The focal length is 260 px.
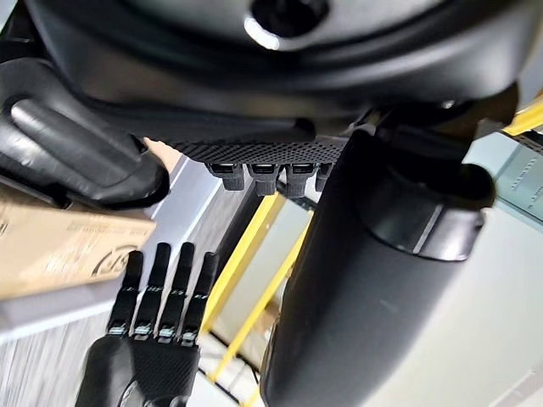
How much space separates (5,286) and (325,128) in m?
0.472

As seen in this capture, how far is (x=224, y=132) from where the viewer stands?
6.2 cm

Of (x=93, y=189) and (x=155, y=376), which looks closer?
(x=155, y=376)

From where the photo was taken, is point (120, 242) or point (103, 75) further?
point (120, 242)

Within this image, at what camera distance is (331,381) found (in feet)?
0.230

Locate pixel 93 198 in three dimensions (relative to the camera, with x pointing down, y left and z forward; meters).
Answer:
(-0.024, 0.288, 0.387)

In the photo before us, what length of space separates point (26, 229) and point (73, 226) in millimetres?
53

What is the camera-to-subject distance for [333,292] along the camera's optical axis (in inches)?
2.42

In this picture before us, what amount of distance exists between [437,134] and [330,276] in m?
0.038

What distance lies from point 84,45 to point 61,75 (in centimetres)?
1.3

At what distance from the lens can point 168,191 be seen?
46.7 centimetres

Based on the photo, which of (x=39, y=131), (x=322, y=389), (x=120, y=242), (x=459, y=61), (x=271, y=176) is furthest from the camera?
(x=120, y=242)

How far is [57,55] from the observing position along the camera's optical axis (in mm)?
47

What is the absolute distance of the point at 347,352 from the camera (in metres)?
0.065

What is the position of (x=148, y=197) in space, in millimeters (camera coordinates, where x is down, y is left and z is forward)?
(-32, 245, 465)

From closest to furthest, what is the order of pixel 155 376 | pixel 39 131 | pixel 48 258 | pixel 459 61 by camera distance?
pixel 459 61, pixel 155 376, pixel 39 131, pixel 48 258

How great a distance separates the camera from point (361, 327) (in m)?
0.062

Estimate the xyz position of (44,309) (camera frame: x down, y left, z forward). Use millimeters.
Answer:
(136, 345, 365)

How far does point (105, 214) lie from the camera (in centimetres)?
39.1

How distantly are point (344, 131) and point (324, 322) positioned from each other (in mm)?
47

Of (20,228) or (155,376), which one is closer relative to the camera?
(155,376)

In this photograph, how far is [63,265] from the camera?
383 mm
